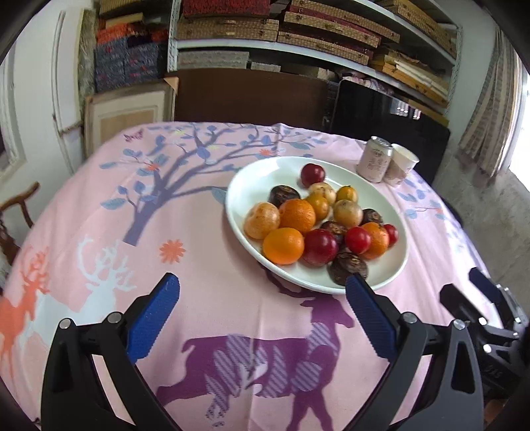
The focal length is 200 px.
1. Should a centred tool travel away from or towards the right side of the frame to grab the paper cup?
towards
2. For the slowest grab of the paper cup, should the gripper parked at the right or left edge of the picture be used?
left
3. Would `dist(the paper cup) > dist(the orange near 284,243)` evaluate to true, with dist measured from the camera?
yes
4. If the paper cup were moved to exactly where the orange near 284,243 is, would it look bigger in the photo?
yes
